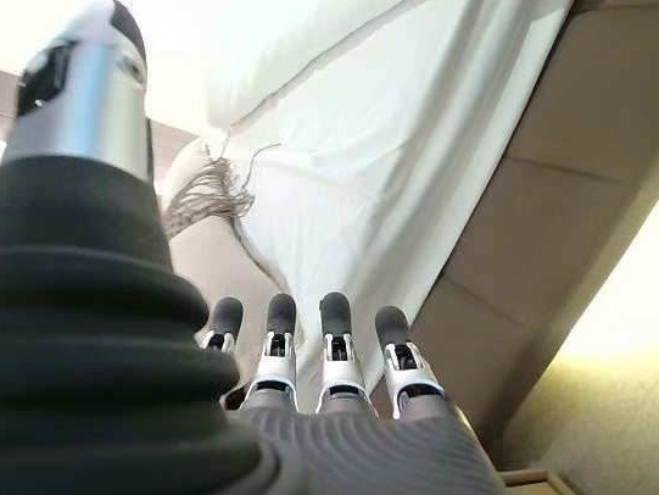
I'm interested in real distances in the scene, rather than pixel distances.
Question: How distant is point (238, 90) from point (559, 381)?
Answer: 97.1 cm.

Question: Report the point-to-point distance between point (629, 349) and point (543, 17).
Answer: 46.1 cm.

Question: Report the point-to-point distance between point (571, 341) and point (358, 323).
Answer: 28.1 cm.

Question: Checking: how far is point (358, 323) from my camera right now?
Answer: 65.6 cm.

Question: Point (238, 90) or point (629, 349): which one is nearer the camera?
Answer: Point (629, 349).

